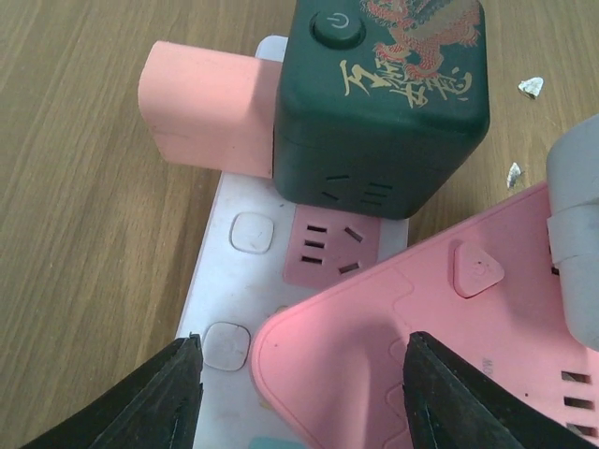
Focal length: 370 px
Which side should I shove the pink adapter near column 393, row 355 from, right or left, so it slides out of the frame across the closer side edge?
Left.
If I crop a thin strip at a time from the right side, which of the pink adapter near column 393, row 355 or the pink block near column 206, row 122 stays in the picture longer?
The pink block.
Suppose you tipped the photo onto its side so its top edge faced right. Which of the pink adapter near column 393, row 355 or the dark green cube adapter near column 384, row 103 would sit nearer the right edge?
The dark green cube adapter.
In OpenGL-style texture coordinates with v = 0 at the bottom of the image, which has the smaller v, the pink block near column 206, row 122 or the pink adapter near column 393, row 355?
The pink adapter.
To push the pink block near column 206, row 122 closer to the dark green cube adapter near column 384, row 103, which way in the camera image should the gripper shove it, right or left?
Right.
